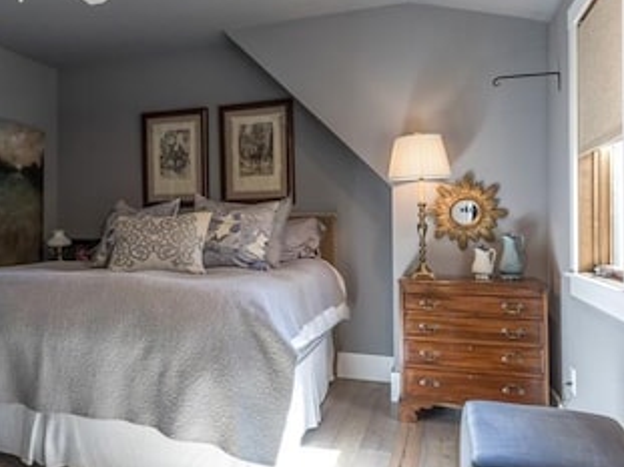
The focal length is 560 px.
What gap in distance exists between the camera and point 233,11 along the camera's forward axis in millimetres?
3629

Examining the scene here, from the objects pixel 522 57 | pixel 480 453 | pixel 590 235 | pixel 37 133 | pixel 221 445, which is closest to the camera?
pixel 480 453

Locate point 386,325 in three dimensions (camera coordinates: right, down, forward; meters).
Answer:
(0.47, 0.64, 4.00)

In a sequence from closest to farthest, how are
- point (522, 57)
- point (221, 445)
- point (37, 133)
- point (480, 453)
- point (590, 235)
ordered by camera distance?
point (480, 453) → point (221, 445) → point (590, 235) → point (522, 57) → point (37, 133)

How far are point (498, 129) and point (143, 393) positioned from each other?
2.59 m

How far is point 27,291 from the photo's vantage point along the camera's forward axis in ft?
7.48

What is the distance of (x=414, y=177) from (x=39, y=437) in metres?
2.40

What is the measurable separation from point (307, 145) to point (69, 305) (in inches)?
92.7

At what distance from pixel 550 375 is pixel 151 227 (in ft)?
7.81

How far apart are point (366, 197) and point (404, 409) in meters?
1.51

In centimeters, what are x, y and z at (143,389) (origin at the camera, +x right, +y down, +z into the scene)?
(-67, 62, 212)

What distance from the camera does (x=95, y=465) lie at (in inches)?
86.5

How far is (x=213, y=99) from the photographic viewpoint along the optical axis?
4324 millimetres

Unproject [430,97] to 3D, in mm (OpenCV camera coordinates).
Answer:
(692, -839, 3665)

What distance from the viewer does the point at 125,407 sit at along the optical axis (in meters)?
2.13

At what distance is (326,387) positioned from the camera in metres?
3.52

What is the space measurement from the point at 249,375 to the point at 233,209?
1.78 metres

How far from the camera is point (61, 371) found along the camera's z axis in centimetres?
218

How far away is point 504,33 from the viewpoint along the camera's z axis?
358 cm

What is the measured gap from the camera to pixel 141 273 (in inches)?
104

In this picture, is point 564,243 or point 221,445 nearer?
point 221,445

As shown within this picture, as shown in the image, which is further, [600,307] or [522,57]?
[522,57]

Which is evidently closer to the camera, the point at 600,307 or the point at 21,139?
the point at 600,307
